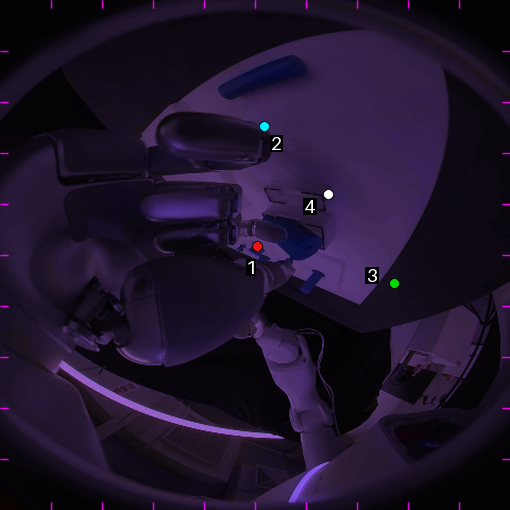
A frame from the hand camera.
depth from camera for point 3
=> About 167 mm from the camera.
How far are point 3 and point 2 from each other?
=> Close to 229 mm.
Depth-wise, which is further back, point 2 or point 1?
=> That would be point 1.
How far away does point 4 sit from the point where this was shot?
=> It's about 121 mm away.
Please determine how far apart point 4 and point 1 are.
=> Somewhere around 208 mm.
